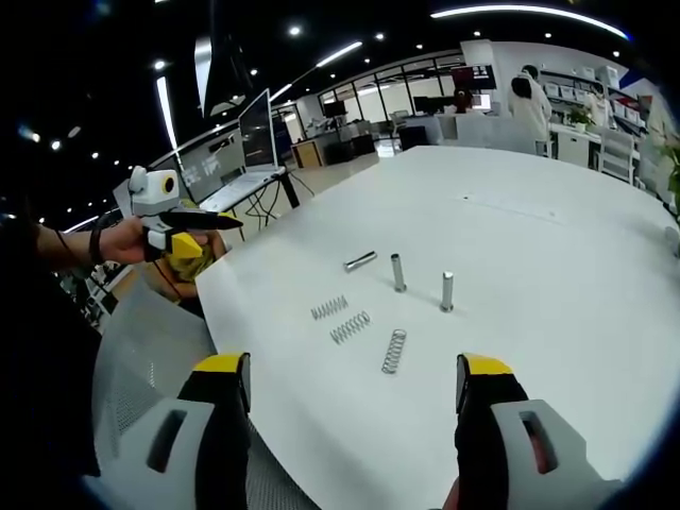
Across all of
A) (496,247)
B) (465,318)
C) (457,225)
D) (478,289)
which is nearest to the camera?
(465,318)

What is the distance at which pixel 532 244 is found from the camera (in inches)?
11.53

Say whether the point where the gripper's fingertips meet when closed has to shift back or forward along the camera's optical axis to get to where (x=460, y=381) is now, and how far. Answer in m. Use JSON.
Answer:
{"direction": "back", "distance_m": 0.037}

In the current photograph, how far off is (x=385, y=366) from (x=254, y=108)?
738mm

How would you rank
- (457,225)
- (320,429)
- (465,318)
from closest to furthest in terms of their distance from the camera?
(320,429)
(465,318)
(457,225)

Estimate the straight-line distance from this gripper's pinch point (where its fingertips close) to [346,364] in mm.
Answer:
129

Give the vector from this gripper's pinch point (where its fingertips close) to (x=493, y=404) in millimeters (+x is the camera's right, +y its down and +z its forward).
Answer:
(49, -9, -68)

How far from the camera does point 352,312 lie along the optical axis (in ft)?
0.994

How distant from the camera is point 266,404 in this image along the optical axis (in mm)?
215

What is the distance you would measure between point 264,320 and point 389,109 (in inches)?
245.92

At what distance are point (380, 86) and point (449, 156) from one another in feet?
18.697

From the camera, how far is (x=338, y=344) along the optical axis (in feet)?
0.872

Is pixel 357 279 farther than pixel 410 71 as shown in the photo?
No

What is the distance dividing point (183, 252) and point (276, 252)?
30.8cm

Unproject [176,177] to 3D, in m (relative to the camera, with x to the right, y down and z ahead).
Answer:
(-0.268, -0.127, 0.257)

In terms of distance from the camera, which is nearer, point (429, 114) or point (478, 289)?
point (478, 289)

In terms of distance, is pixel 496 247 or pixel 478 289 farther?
pixel 496 247

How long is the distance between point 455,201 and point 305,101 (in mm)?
6338

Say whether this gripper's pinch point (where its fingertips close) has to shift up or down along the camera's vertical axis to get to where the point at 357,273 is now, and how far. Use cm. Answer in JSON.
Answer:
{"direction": "up", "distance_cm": 3.9}

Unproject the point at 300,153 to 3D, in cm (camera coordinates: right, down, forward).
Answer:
(-116.9, -252.1, 483.5)

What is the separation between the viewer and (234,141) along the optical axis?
4.647m

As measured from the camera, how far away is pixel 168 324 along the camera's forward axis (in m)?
0.308

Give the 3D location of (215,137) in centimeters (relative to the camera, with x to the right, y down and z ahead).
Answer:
(-345.5, -314.6, 441.2)

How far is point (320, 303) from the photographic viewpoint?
13.15 inches

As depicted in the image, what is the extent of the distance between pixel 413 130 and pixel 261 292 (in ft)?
15.012

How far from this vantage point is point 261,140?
1.868ft

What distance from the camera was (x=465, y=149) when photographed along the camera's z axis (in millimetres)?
870
